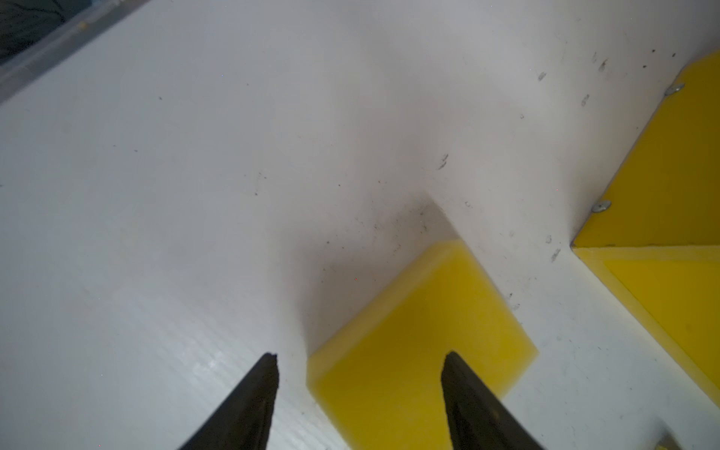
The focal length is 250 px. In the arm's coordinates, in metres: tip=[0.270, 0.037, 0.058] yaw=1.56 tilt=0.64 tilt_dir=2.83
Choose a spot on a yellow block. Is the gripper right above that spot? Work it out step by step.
Yellow block: pixel (648, 244)
Going straight down, the gripper lands at: (340, 327)
Error right in the picture ≈ 0.159 m
Error up in the picture ≈ 0.042 m
Picture right, in the arm's axes = (cos(yaw), sin(yaw)) = (cos(1.56), sin(1.56)) = (0.011, 1.000)
Picture up, in the arm's axes = (-sin(yaw), cos(yaw)) = (-1.000, 0.011)
Move = error right × picture right + error up × picture up = 0.159 × (0.011, 1.000) + 0.042 × (-1.000, 0.011) = (-0.040, 0.159) m
Goal = tip + move = (0.270, 0.037) + (-0.040, 0.159) = (0.230, 0.196) m
Length of the move = √((-0.040)² + 0.159²) = 0.164 m
Lined up (within 0.02 m)? 0.164 ≥ 0.02, so no
